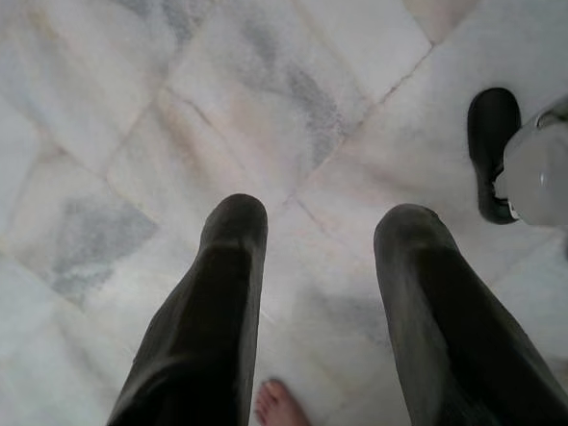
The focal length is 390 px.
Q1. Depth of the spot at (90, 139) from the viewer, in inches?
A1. 26.9 inches

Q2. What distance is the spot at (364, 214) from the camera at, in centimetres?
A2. 62.1 centimetres

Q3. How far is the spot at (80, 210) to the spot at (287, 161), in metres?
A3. 0.392 metres

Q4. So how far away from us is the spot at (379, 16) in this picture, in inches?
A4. 21.5 inches

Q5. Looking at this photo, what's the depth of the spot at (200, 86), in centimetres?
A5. 62.8 centimetres

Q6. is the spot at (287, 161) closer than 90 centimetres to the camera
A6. yep

